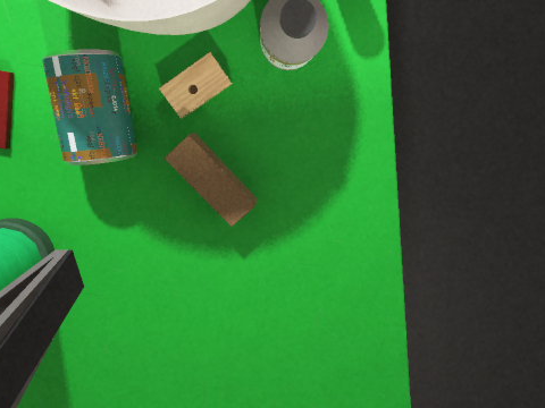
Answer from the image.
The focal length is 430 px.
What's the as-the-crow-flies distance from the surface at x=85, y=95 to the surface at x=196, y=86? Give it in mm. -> 113 millimetres
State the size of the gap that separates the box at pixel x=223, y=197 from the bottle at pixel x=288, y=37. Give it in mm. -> 118 millimetres
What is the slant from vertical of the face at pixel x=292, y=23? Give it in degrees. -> 90 degrees
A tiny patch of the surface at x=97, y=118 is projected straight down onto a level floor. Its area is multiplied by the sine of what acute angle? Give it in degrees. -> 66 degrees
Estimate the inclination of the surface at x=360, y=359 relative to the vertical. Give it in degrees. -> 90 degrees
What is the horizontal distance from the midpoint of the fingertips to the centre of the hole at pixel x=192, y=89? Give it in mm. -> 102 millimetres
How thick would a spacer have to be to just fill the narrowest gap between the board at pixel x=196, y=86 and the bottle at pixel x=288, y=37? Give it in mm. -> 47 millimetres
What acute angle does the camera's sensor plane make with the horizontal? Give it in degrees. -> 13 degrees
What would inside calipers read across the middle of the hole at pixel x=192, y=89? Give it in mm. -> 10 millimetres
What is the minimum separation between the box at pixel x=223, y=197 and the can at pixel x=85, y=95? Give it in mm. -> 30 millimetres
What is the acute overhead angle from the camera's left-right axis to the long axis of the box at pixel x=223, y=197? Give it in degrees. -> 48 degrees
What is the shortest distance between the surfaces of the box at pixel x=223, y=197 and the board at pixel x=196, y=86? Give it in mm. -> 20 millimetres
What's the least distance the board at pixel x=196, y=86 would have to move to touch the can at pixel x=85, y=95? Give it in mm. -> 33 millimetres
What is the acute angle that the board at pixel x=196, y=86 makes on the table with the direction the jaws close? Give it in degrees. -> 33 degrees
